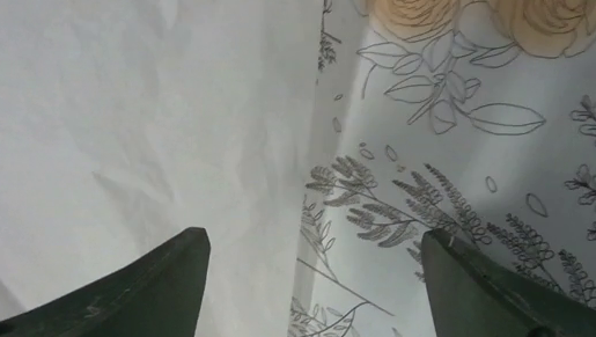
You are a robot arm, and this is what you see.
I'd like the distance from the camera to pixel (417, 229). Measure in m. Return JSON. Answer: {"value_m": 0.155}
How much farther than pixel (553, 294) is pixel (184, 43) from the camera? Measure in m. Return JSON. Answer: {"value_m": 0.138}
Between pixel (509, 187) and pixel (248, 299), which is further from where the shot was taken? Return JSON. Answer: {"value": "pixel (248, 299)"}
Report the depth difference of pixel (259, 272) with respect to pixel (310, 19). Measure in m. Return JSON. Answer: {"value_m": 0.044}
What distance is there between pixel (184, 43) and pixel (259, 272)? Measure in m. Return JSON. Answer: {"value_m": 0.107}
